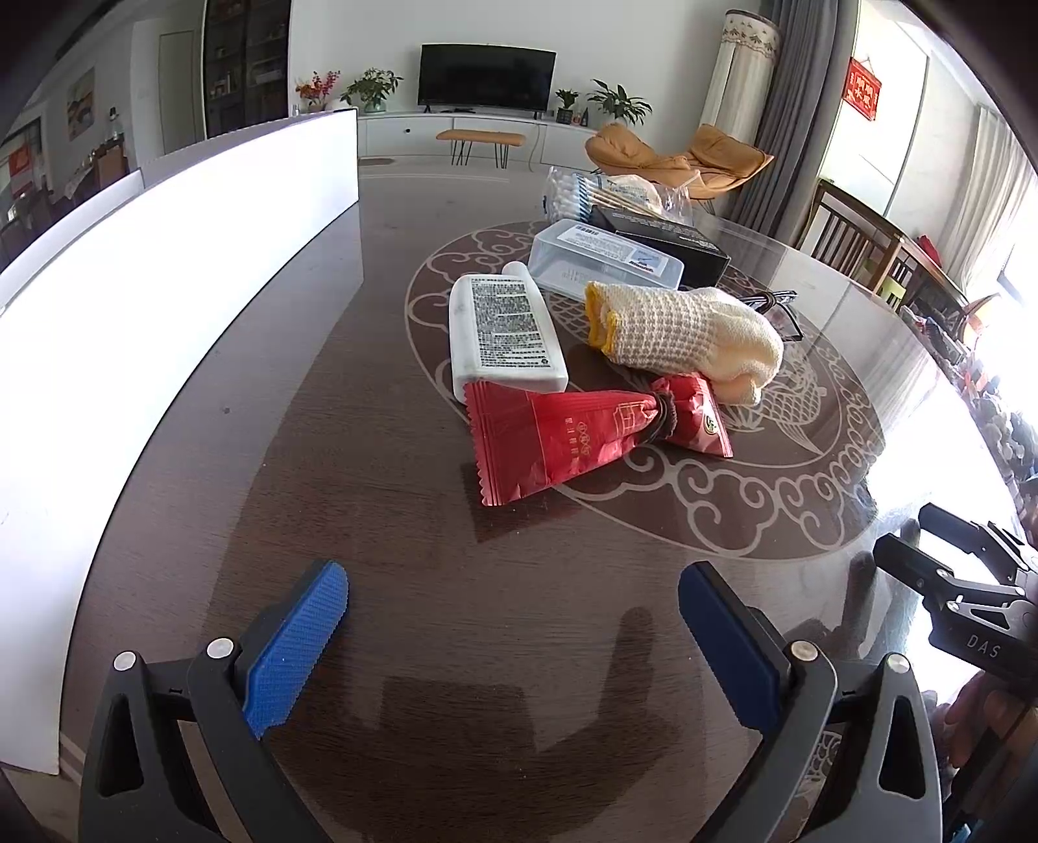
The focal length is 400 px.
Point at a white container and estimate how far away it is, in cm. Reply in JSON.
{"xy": [503, 332], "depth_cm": 17.6}
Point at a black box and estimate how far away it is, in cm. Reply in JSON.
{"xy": [704, 261], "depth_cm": 25.8}
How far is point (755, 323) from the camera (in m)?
0.17
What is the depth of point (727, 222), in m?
0.48
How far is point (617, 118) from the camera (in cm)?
192.2
